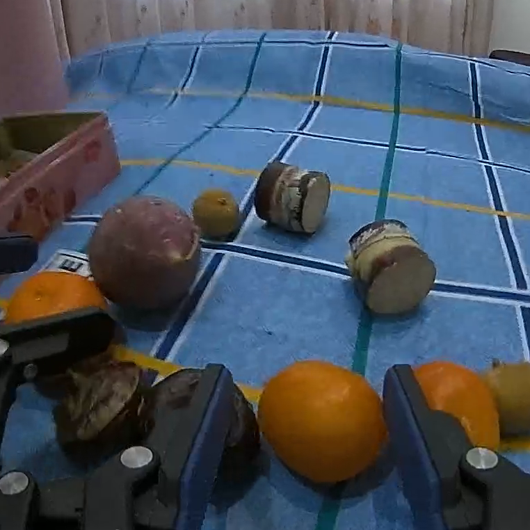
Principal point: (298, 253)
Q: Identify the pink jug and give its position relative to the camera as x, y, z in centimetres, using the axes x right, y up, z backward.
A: (-34.5, 23.4, -37.6)
